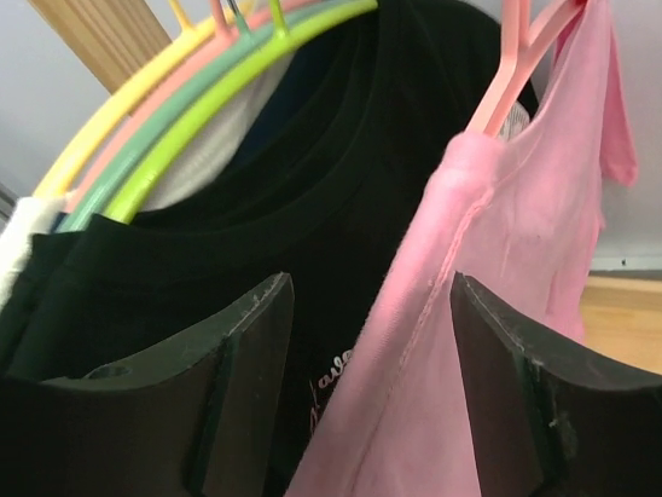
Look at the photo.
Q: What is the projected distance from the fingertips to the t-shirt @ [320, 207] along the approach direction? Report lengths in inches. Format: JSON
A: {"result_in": 2.8}
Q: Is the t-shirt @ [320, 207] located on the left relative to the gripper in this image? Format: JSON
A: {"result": true}
